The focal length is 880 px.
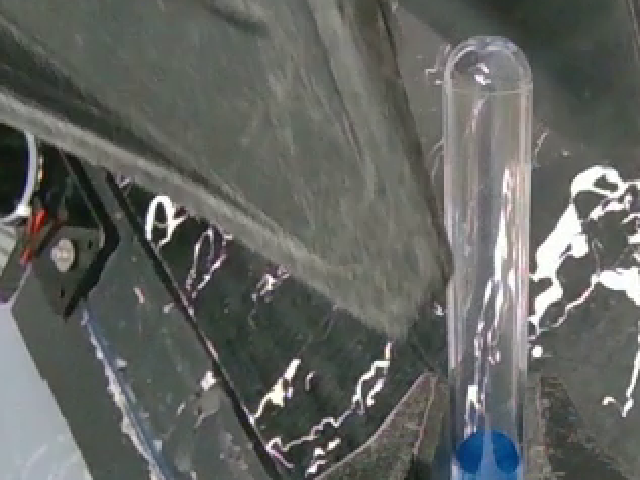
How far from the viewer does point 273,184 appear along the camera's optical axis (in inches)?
3.95

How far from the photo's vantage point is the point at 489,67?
0.12 meters

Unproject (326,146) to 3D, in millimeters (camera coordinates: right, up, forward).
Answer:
(1, 10, 94)

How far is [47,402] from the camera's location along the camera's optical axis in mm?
583

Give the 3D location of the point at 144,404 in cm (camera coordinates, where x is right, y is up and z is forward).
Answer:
(-9.2, -9.0, 50.8)

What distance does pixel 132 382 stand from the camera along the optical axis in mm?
519

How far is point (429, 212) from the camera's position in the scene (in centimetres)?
9.2

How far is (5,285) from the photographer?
63.2 centimetres

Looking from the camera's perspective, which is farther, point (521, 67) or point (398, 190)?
point (521, 67)

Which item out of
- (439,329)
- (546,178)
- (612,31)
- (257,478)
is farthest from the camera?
(257,478)

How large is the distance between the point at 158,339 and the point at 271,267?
0.322 ft

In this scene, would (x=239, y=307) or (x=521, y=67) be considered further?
(x=239, y=307)

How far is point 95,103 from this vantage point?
107 millimetres

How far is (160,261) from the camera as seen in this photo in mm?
510

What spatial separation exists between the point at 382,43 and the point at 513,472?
80 millimetres

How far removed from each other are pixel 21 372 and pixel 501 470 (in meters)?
0.52

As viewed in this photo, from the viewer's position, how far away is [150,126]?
0.11 meters

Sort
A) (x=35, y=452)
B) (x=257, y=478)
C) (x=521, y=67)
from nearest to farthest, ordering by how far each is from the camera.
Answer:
(x=521, y=67)
(x=257, y=478)
(x=35, y=452)

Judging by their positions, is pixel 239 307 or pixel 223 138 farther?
pixel 239 307

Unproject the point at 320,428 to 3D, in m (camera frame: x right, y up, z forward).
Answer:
(0.001, -0.086, 0.406)

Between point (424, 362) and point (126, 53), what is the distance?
277 mm

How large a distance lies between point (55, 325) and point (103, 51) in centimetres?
50.2
